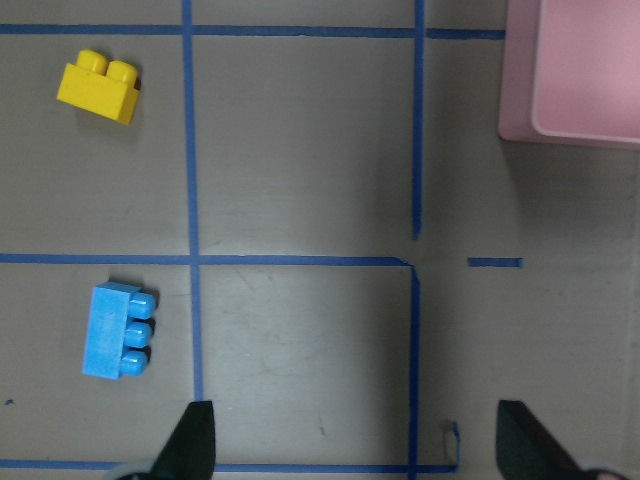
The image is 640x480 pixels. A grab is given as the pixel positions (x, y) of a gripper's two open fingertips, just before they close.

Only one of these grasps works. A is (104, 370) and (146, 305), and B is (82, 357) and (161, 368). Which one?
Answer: B

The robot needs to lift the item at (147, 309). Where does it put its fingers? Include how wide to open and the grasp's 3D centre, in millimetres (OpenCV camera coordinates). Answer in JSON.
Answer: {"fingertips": [[88, 319], [163, 339]], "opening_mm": 84, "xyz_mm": [-212, 95, 501]}

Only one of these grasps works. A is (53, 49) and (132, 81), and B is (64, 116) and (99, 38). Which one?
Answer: B

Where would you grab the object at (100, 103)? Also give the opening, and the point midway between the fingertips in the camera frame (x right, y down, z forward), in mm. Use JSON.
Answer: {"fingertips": [[100, 128], [122, 51]], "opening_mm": 82, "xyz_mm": [-217, -156, 476]}

